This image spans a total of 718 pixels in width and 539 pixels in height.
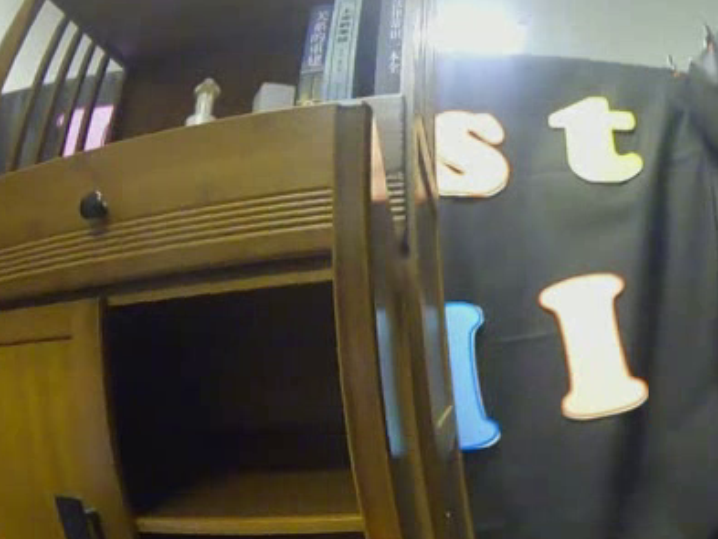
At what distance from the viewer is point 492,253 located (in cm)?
117.8

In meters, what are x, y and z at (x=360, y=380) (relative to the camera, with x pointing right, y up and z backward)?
(0.000, -0.035, -0.165)

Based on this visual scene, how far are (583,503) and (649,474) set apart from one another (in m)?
0.15

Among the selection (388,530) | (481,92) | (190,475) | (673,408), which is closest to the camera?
(388,530)

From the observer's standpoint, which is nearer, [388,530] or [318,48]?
[388,530]

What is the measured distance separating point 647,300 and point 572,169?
0.38 meters

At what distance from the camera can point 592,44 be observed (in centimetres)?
144.8

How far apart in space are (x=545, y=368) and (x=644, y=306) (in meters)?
0.26

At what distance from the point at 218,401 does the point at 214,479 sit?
0.536 ft

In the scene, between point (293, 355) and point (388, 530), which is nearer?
point (388, 530)

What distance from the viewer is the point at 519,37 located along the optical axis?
1464mm

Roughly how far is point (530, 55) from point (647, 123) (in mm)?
375

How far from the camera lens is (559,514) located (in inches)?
39.40

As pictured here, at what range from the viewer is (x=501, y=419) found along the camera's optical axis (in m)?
1.07

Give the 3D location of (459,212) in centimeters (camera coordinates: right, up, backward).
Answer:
(20.7, 13.5, -122.1)

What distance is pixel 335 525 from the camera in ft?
1.40

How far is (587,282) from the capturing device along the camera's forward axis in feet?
3.69

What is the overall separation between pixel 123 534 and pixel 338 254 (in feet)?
1.48

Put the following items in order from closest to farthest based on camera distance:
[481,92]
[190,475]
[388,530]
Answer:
[388,530], [190,475], [481,92]

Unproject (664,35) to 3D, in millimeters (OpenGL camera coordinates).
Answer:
(785, 799, -1398)

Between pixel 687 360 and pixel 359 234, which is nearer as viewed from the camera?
pixel 359 234

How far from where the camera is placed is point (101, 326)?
19.82 inches

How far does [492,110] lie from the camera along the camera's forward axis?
1332 millimetres
